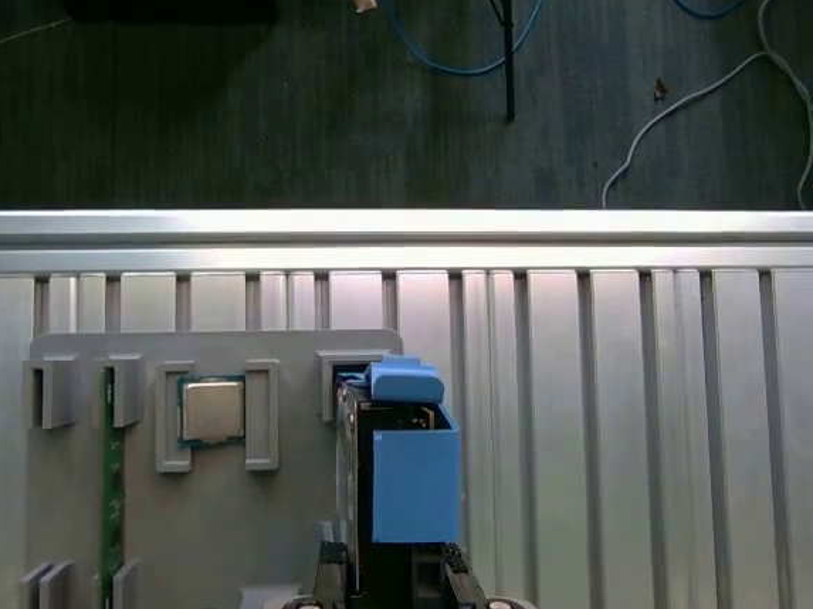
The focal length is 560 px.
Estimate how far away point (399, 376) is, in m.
0.135
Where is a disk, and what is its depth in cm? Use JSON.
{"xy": [409, 472], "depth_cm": 12.5}
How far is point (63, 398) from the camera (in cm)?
29.2
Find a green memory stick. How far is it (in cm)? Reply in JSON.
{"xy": [112, 530], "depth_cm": 28.6}
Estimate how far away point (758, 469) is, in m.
0.340
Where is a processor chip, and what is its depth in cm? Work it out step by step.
Pixel: (210, 410)
Endpoints: (212, 379), (212, 443)
Apparent size = 443 - 379 = 64 px
Actual size ≈ 3.4 cm
Distance from the camera = focal length * actual size / apparent size = 560 * 3.4 / 64 = 29.8 cm
